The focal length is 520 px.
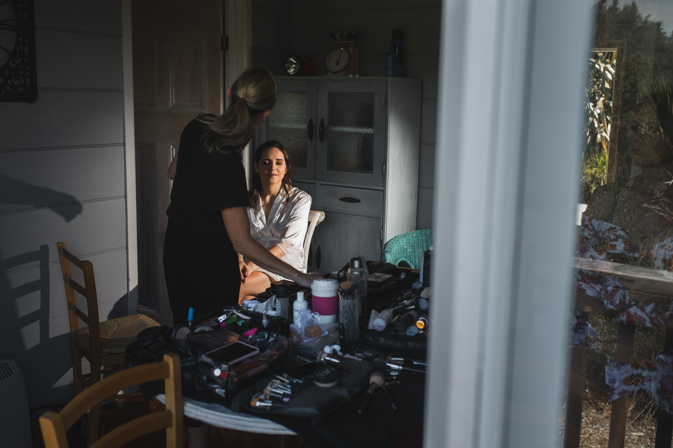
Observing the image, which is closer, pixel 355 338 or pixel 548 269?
pixel 548 269

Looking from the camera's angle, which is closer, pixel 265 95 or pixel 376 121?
pixel 265 95

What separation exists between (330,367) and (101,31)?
83.1 inches

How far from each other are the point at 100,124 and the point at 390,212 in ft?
5.80

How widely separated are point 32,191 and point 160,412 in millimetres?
1543

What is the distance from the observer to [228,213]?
6.09 ft

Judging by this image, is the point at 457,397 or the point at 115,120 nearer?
the point at 457,397

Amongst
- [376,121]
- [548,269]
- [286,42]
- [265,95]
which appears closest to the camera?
[548,269]

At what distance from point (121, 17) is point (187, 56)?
2.90 feet

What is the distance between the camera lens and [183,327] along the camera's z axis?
5.18 feet

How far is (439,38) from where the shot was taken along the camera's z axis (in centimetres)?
348

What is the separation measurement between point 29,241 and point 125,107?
32.1 inches

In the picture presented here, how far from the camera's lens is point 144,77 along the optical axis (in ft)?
11.7

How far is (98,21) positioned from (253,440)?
214 cm

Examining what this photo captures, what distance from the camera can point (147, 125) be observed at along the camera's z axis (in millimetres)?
3584

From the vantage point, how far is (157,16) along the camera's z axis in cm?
349

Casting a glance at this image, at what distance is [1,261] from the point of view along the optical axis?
89.4 inches

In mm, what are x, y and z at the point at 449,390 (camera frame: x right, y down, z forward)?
(135, 198, 616)

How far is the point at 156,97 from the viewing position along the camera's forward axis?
3.56 meters

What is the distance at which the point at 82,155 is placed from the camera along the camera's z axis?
8.31 feet

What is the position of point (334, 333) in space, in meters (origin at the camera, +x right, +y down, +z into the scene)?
(-0.01, 0.34, 1.61)

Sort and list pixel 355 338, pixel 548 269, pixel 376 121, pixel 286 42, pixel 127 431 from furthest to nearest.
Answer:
pixel 286 42, pixel 376 121, pixel 355 338, pixel 127 431, pixel 548 269

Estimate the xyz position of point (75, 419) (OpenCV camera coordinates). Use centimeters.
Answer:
(-57, 43, 113)
